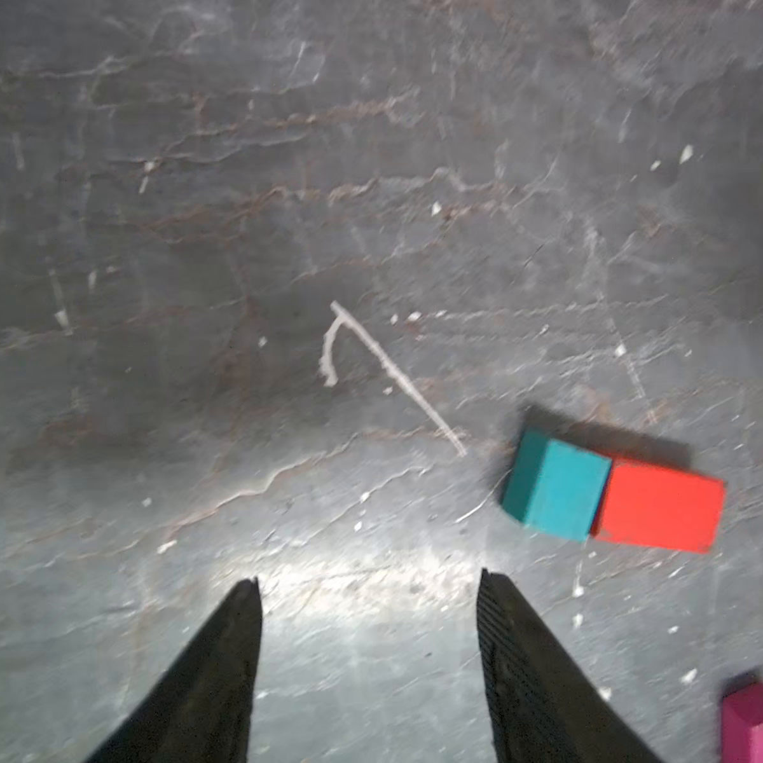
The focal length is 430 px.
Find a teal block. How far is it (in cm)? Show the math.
Location: (556, 483)
Edges: (512, 472), (600, 501)
Size in pixels = √((600 - 512)² + (501 - 472)²) = 93 px
Physical size ≈ 3.3 cm
Depth = focal length · physical size / size in pixels = 430 · 3.3 / 93 = 15.3 cm
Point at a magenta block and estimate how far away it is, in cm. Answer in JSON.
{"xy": [755, 713], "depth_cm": 20.1}
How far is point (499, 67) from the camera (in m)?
0.14
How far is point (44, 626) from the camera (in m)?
0.12
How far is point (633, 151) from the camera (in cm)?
16.3
